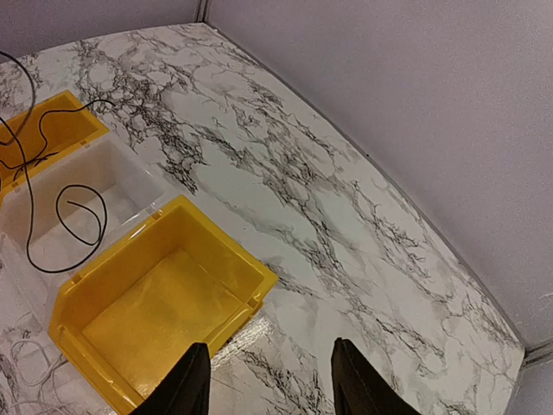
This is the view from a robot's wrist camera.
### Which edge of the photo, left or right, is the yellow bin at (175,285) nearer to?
left

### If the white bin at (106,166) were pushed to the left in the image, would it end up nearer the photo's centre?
no

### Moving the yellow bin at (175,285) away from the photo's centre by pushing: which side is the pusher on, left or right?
right

